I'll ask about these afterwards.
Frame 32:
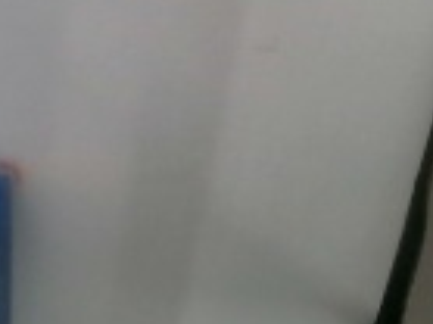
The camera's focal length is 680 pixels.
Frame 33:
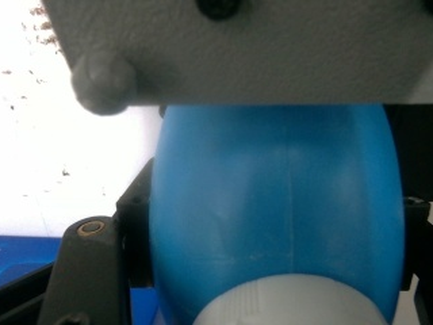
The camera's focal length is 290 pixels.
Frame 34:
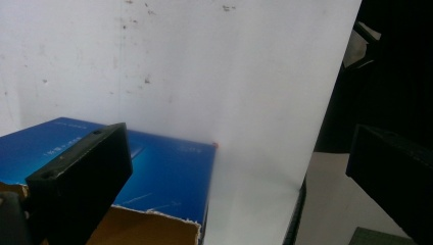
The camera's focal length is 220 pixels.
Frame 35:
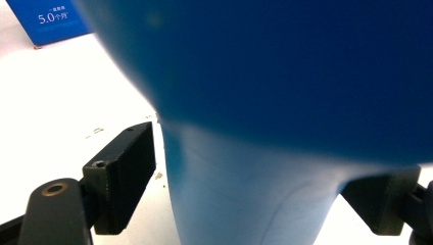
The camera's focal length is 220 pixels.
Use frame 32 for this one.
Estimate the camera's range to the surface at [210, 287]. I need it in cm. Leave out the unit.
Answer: 26.4
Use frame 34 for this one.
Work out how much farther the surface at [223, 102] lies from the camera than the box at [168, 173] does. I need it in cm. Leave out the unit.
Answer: 6.9
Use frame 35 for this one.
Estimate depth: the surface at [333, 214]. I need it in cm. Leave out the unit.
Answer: 14.8
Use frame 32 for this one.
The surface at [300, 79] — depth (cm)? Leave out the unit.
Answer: 22.6
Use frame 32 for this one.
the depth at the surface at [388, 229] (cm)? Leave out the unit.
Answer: 25.5
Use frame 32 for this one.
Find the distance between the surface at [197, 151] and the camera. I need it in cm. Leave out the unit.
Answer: 23.7
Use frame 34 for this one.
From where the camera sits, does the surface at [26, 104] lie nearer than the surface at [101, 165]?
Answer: Nope.
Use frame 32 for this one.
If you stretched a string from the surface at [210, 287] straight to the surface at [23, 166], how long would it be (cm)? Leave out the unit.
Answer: 8.4
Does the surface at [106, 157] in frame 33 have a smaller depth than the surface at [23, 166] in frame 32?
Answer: Nope.
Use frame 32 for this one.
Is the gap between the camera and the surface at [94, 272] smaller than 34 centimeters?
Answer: Yep.
